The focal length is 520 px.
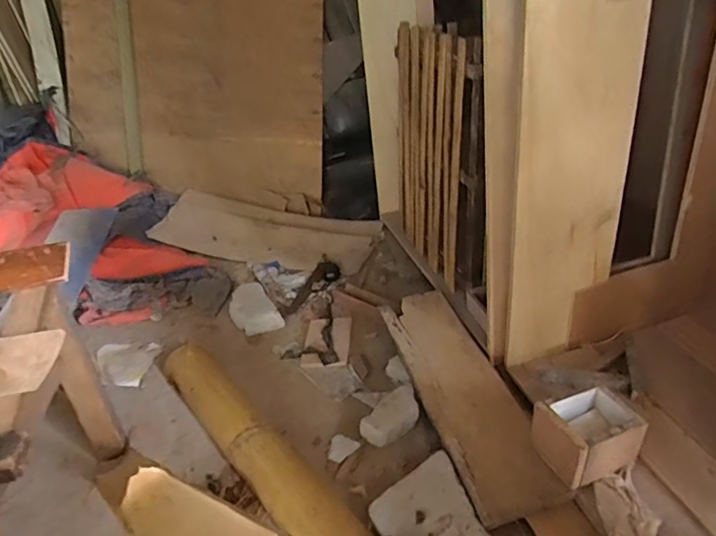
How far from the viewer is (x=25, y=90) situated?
221.4 cm

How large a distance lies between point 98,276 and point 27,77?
0.970 meters

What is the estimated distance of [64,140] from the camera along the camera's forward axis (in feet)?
7.400

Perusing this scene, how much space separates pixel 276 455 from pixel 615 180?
0.892m

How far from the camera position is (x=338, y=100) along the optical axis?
2.051 meters

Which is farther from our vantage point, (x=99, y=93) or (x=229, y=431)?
(x=99, y=93)

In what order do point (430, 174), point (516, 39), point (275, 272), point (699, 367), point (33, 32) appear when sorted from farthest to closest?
point (33, 32) > point (275, 272) > point (430, 174) > point (699, 367) > point (516, 39)

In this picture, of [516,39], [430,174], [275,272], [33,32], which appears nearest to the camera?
[516,39]

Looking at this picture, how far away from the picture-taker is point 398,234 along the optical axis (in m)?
1.856

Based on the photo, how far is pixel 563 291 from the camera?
3.880ft

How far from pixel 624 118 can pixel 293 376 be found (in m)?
0.978

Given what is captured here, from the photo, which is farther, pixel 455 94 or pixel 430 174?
pixel 430 174

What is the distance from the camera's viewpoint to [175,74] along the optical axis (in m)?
2.123

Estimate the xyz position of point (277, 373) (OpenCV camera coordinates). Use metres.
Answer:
(-0.212, 0.280, 1.406)

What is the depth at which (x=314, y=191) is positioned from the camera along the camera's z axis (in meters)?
2.200

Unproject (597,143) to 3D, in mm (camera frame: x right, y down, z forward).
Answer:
(448, -232, 943)

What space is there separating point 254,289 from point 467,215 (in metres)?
0.723

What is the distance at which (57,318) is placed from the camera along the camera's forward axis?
1026mm

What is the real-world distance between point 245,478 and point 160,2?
1.791 m

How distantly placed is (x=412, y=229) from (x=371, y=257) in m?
0.190

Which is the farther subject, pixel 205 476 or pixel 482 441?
pixel 205 476

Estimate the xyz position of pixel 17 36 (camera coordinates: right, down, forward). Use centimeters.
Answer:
(-136.6, -93.2, 214.1)

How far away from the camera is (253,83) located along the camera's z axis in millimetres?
2070
